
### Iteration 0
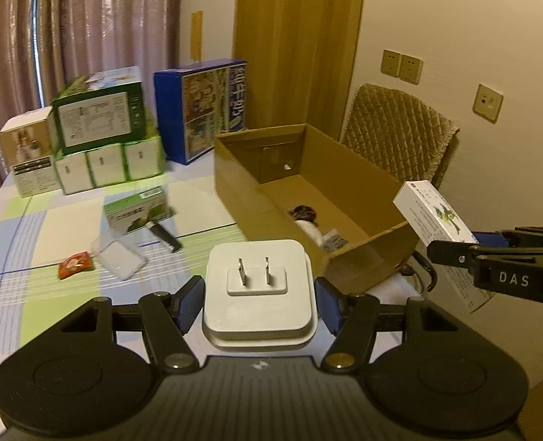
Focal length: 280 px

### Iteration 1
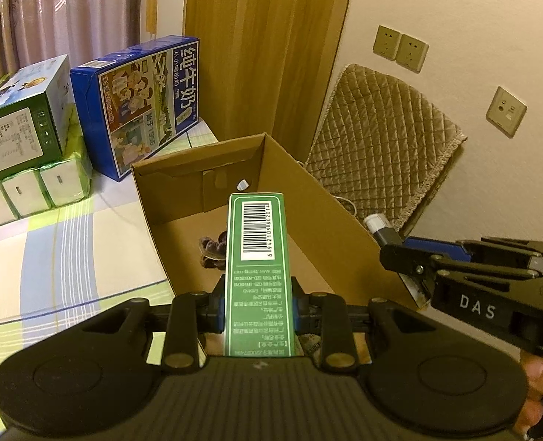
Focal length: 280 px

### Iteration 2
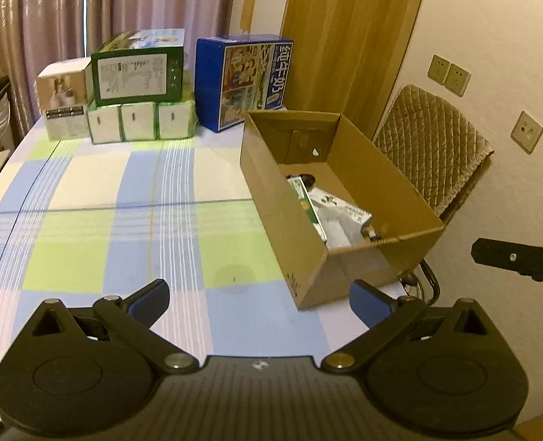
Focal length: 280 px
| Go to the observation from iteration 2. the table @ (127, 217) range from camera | 17 inches |
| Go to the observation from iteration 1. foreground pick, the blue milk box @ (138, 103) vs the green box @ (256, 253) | The green box |
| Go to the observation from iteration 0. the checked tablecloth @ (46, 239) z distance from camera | 16 inches |
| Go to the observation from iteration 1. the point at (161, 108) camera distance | 20 inches |
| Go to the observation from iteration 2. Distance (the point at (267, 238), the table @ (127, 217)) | 10 inches |
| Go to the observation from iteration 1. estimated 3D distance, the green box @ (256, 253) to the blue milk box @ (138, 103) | 18 inches |
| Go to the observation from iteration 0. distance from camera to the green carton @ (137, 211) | 17 inches |
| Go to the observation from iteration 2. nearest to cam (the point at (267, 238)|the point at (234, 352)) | The point at (234, 352) |
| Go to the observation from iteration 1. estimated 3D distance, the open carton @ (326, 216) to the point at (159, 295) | 10 inches |
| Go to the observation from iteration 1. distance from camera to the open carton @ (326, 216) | 14 inches |
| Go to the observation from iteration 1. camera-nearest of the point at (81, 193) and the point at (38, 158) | The point at (38, 158) |
